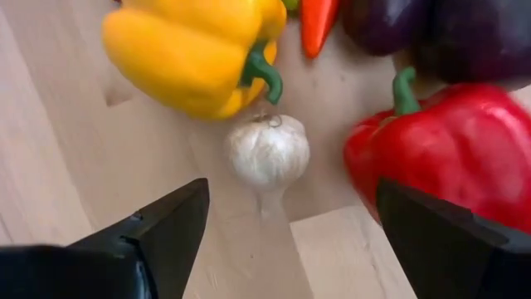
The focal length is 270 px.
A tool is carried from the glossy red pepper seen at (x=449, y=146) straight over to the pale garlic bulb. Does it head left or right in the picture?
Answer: left
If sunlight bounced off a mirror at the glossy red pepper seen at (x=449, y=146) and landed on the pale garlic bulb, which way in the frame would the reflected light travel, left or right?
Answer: left
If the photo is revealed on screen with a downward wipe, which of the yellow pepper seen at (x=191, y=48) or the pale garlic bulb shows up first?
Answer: the yellow pepper
